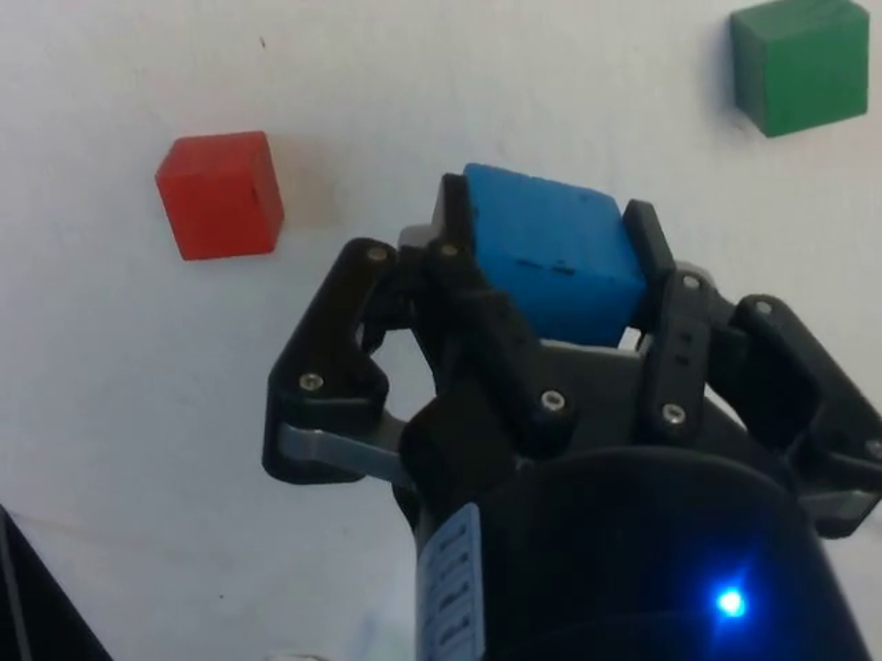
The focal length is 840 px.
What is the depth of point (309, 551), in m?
0.664
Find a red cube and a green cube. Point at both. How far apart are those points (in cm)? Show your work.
Red cube: pixel (215, 179), depth ≈ 42.2 cm
Green cube: pixel (801, 51), depth ≈ 39.4 cm
Gap across the image ≈ 28.6 cm
Depth gap = 42.2 − 39.4 = 2.8 cm
Distance = √(gap across the image² + depth gap²) = √(28.6² + 2.8²) = 28.7 cm
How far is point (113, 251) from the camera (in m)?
0.503
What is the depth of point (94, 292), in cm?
52.0
